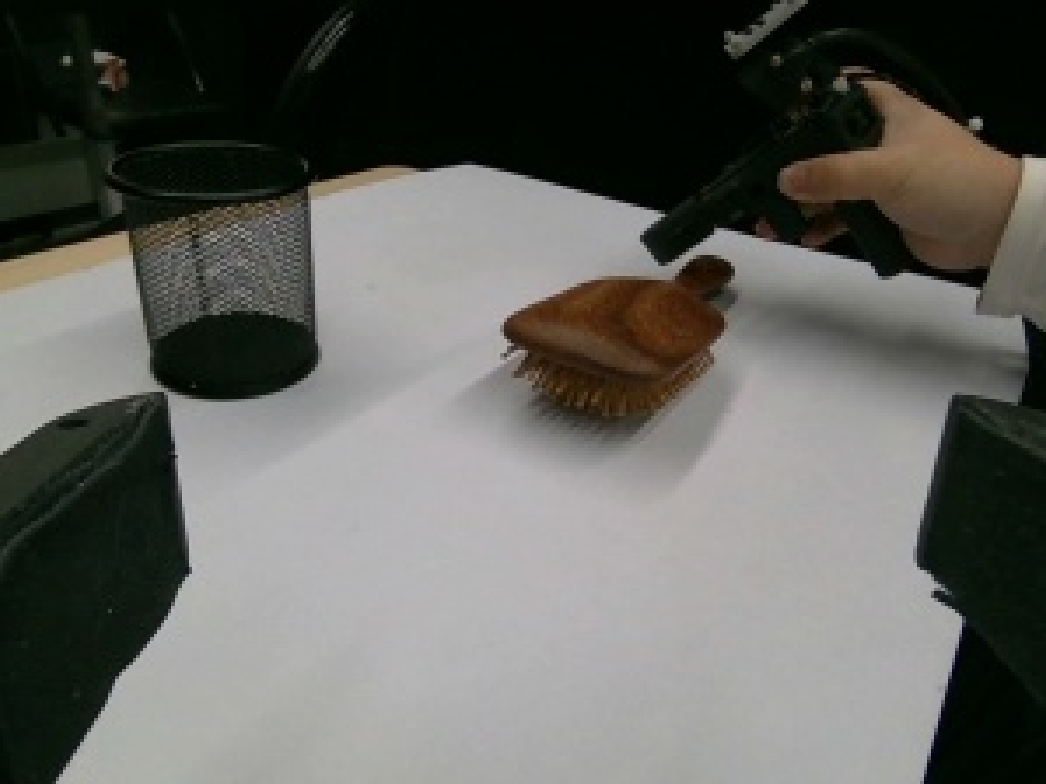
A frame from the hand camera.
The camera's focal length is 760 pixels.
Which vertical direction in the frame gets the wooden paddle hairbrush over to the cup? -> up
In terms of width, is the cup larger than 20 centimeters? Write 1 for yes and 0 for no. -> 0
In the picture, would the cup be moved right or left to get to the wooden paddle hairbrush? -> right
